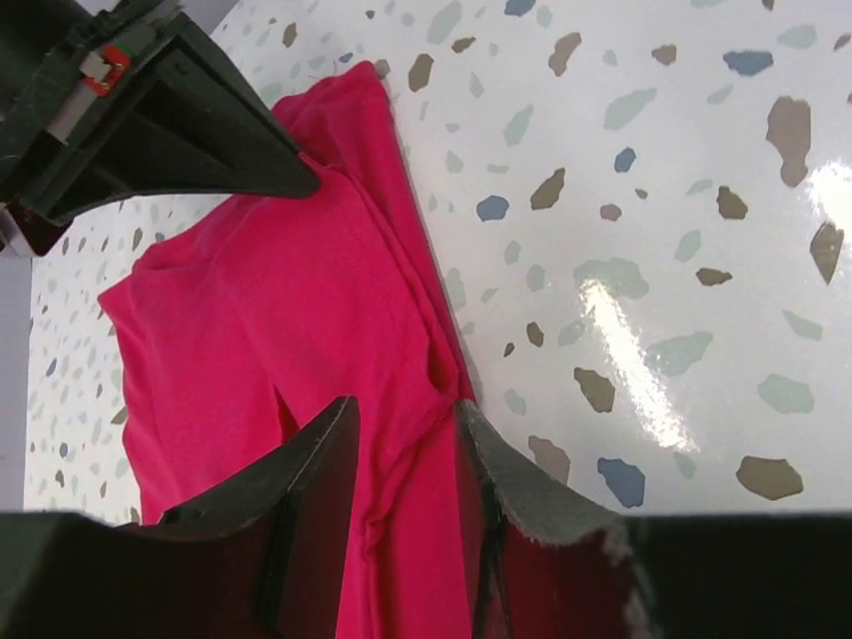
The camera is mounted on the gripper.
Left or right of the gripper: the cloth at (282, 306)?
left
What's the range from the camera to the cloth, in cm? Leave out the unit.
26.3
